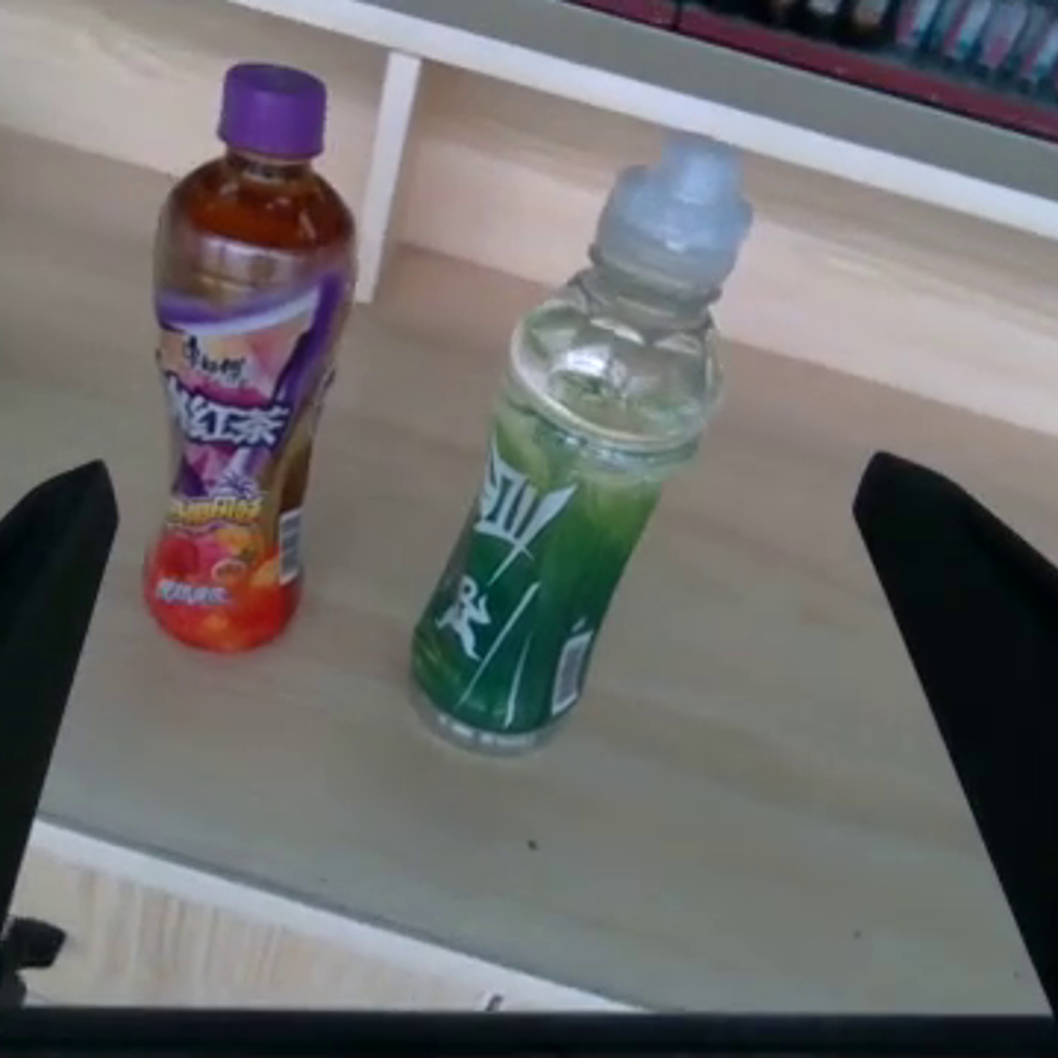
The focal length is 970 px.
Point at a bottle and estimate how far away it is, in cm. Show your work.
Location: (254, 263)
Endpoints: (155, 355), (329, 361)
Size in the image = sqrt((329 - 155)**2 + (361 - 355)**2) = 174 px
True size ~ 5.4 cm
Depth = focal length * true size / size in the image = 970 * 5.4 / 174 = 30.1 cm
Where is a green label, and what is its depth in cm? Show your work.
Location: (506, 627)
Endpoints: (450, 556), (604, 616)
Size in the image = sqrt((604 - 450)**2 + (616 - 556)**2) = 165 px
True size ~ 5.7 cm
Depth = focal length * true size / size in the image = 970 * 5.7 / 165 = 33.5 cm
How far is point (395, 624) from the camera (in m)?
0.436
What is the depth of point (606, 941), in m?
0.353
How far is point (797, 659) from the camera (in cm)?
47.7
